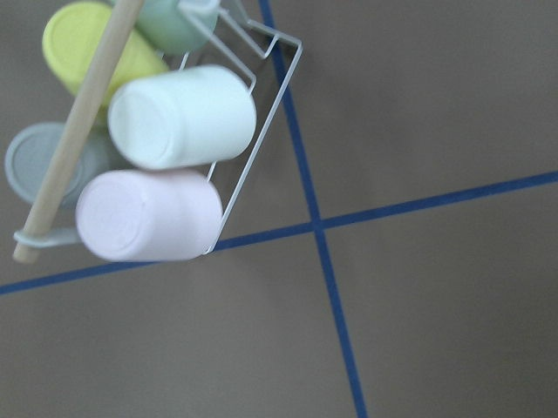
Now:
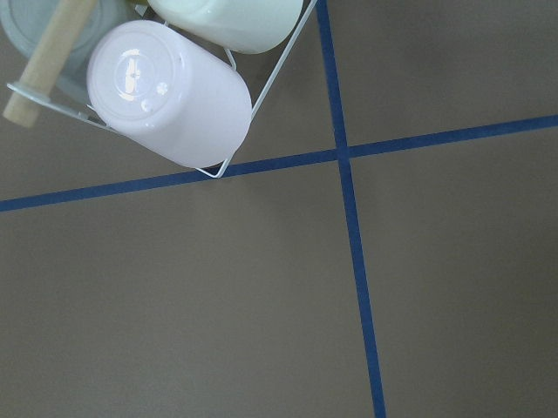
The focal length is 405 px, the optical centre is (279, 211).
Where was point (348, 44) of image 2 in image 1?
[314, 128]
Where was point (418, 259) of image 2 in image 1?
[393, 318]
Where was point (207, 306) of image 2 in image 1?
[208, 365]
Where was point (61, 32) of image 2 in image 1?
[52, 191]
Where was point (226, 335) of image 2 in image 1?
[226, 391]
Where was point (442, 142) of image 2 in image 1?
[407, 210]
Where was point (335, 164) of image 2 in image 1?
[311, 235]
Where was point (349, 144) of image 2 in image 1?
[322, 217]
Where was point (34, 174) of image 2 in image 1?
[57, 257]
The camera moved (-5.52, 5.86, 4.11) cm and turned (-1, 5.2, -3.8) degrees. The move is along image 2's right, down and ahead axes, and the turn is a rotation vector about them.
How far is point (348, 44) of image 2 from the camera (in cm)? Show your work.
In image 1: (314, 128)
Lens distortion: small
Without the rotation = (314, 128) rotated by (1, -5.2, 3.8) degrees = (283, 122)
Disparity in y = 122 - 44 = 78 px
Pixels from centre = 122 - 211 = -89 px
Depth = (focal length * move down - pixels from centre * move ahead) / disparity = (405 * 5.86 - (-89) * 4.11) / 78 = (2373.3 - (-365.79)) / 78 = 2739.09 / 78 = 35.1 cm
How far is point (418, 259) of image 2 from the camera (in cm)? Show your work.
In image 1: (393, 318)
Lens distortion: small
Without the rotation = (393, 318) rotated by (1, -5.2, 3.8) degrees = (347, 314)
Disparity in x = 347 - 418 = -71 px
Pixels from centre = 347 - 279 = 68 px
Depth = (focal length * move right - pixels from centre * move ahead) / disparity = (405 * (-5.52) - 68 * 4.11) / (-71) = (-2235.6 - 279.48) / (-71) = -2515.08 / (-71) = 35.4 cm
